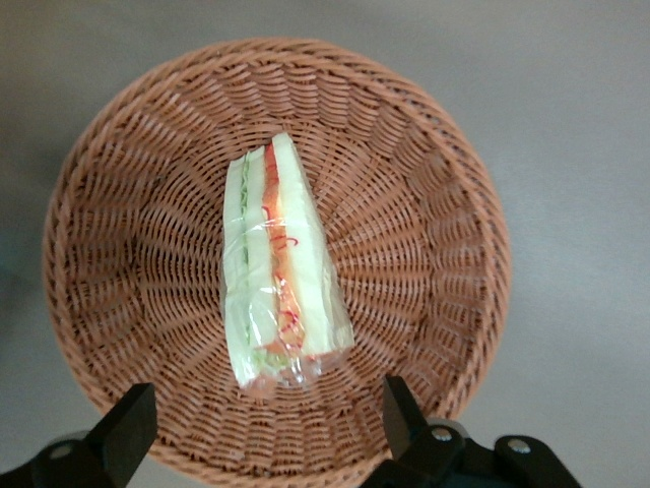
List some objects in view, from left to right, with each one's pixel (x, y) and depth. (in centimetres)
wrapped sandwich: [285, 316], 17.8 cm
brown wicker basket: [413, 220], 28.1 cm

